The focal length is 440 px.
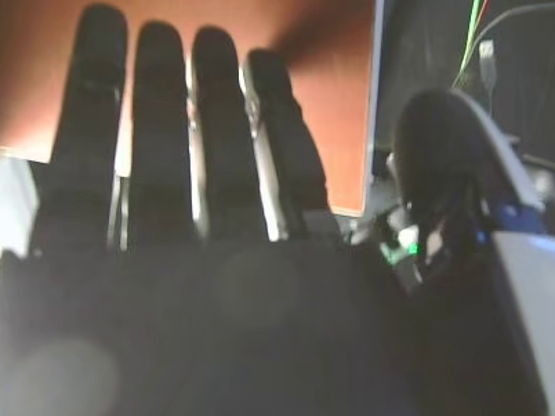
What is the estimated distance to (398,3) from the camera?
78.4 centimetres

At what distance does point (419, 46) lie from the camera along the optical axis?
2.711 feet

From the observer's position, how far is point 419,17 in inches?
31.34

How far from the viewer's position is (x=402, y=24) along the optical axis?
2.638 ft
